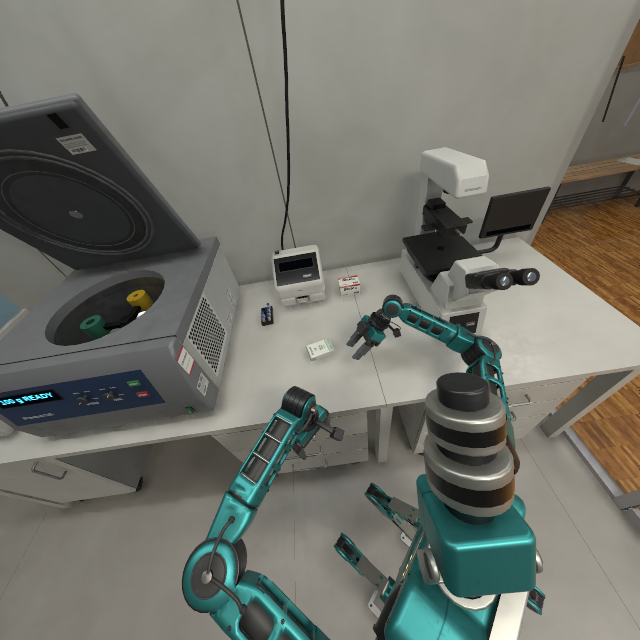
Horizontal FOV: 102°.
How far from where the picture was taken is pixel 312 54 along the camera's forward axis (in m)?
0.874

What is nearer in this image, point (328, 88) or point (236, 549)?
point (236, 549)

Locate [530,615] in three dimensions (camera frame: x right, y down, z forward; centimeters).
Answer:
(82.1, 115.2, 100.4)

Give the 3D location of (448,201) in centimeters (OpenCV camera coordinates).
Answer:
(63.4, -58.5, 127.0)

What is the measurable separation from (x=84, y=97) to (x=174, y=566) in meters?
2.018

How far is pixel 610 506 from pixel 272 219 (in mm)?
2073

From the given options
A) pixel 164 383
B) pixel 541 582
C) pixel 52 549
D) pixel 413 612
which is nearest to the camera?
pixel 413 612

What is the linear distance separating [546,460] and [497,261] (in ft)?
3.509

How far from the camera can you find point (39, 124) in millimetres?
636

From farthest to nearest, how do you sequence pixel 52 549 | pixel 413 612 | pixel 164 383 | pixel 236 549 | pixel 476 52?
pixel 52 549 > pixel 476 52 > pixel 164 383 > pixel 236 549 > pixel 413 612

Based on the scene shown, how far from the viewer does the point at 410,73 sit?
93.0 centimetres

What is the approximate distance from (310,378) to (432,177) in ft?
2.818

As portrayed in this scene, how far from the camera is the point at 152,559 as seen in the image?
1292 mm

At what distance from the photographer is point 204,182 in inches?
43.87

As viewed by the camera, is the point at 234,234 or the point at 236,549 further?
the point at 234,234

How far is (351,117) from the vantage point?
1.003 meters

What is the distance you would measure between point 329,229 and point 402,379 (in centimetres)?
81.8

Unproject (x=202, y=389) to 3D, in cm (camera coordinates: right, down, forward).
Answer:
(-39.8, 23.5, 87.2)

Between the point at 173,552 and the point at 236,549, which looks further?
the point at 173,552

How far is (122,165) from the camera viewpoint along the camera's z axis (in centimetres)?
75.6

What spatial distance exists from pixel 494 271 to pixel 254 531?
5.204ft

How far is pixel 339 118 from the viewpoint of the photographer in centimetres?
100.2

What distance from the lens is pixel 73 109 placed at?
61.9cm
